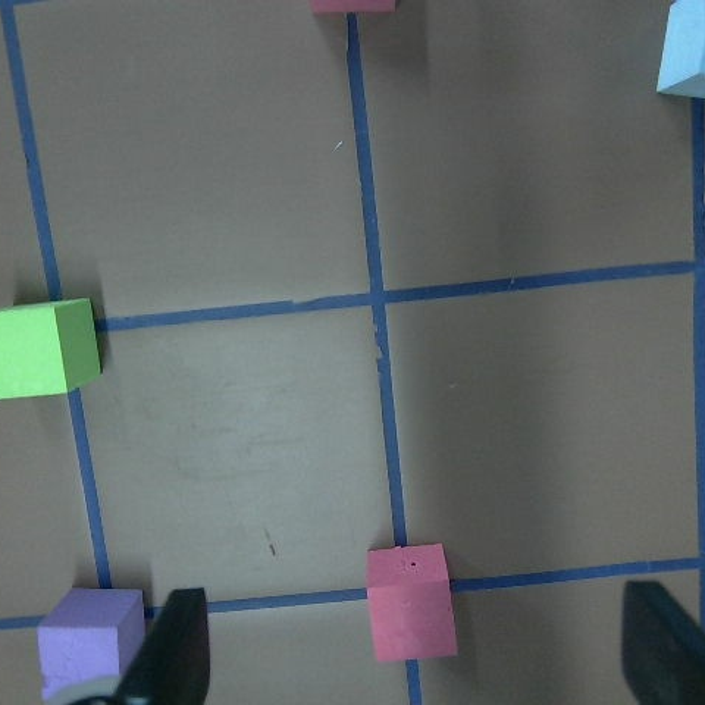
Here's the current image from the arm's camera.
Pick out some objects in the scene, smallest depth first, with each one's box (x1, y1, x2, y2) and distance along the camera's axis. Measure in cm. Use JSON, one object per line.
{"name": "pink block", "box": [367, 543, 457, 661], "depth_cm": 48.4}
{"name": "purple block", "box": [38, 589, 144, 699], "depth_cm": 49.3}

